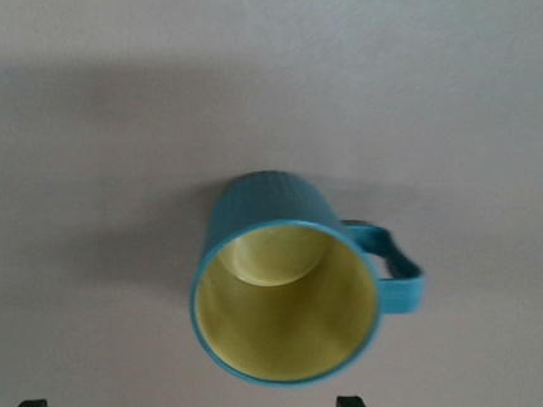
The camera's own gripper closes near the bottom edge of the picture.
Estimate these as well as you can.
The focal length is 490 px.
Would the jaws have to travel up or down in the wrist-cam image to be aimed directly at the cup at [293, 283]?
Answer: Up
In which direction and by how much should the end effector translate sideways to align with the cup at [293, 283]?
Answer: 2.1in right
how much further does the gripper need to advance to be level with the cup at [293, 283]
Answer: 5.4in
